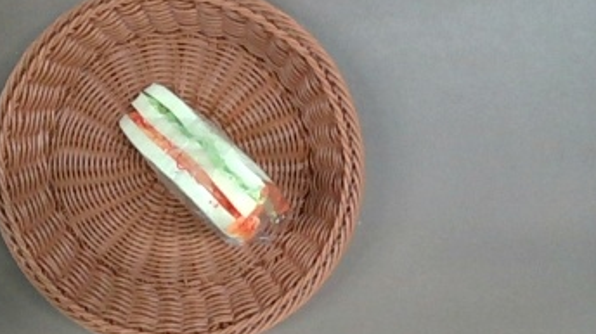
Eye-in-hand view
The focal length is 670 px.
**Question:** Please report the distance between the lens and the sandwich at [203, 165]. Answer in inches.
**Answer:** 18.6 inches.

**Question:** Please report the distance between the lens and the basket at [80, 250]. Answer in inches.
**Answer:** 22.7 inches.

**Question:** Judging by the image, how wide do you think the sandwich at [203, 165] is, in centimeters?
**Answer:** 5.0 centimeters.

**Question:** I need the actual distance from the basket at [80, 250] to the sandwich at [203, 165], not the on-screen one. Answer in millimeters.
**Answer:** 165 millimeters.

